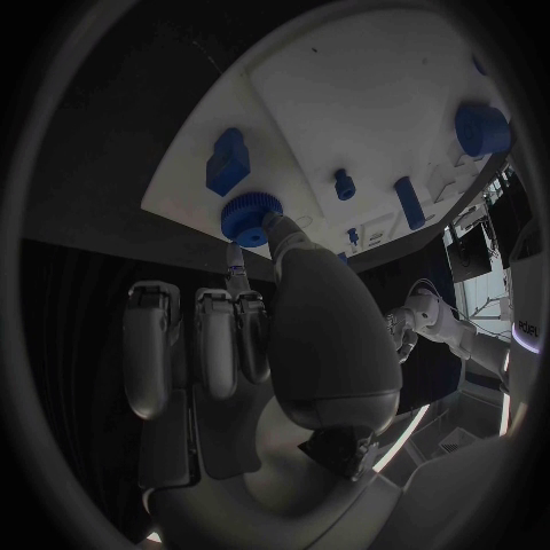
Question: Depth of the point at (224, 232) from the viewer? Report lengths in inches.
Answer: 5.2

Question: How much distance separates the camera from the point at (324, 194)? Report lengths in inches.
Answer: 4.4

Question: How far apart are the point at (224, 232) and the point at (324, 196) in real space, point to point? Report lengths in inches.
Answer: 3.5

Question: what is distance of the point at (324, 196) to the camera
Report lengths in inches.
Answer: 4.5

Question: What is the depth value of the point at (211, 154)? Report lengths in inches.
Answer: 3.1

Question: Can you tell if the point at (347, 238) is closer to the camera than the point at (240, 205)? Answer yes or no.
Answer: no

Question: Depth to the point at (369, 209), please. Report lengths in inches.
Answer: 5.5

